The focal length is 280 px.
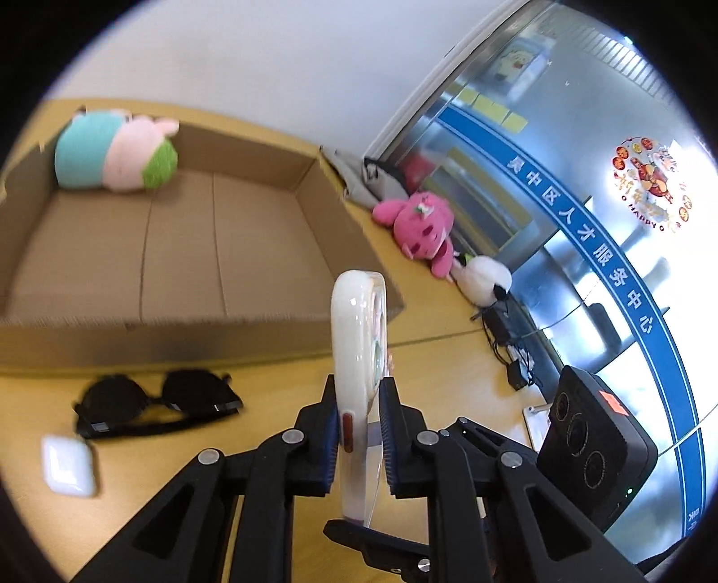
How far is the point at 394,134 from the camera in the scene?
0.927 m

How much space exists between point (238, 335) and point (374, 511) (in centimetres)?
19.7

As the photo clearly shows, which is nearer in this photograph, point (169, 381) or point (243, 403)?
point (169, 381)

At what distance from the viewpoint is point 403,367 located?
1.189 ft

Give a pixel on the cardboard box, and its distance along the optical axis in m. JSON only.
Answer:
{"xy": [188, 251], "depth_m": 0.258}

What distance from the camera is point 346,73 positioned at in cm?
64.3

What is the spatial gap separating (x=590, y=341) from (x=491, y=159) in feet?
2.120

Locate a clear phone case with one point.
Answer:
[354,358]

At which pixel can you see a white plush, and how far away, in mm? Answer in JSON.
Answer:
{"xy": [484, 278], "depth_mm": 617}

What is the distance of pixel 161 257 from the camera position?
0.230 meters

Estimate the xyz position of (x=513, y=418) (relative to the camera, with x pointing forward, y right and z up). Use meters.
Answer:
(0.457, 0.305, -0.217)

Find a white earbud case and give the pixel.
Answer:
(67,462)

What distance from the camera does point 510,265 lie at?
0.745m

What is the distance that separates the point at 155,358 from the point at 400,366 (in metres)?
0.290

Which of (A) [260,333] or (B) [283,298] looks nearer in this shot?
(A) [260,333]

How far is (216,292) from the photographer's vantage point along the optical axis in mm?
254

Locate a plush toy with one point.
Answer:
(116, 157)

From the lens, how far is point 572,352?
61.2 cm

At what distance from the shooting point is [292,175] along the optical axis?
44.5 cm

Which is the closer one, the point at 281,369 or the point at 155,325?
the point at 155,325

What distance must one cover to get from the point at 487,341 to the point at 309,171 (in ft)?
1.742

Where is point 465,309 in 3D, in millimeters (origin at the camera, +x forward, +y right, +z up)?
(634, 254, 0)

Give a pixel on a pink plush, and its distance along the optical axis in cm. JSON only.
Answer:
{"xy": [422, 228], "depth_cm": 56.7}
